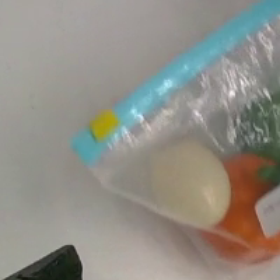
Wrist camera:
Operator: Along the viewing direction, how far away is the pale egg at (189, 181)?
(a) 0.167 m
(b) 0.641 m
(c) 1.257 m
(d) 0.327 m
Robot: (d) 0.327 m
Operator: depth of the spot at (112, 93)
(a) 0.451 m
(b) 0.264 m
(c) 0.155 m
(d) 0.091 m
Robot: (a) 0.451 m
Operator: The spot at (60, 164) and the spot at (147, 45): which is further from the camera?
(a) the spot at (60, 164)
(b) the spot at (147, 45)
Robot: (b) the spot at (147, 45)
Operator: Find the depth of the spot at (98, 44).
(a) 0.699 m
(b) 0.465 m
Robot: (b) 0.465 m
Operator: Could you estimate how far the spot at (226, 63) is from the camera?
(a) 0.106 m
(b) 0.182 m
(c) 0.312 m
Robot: (c) 0.312 m
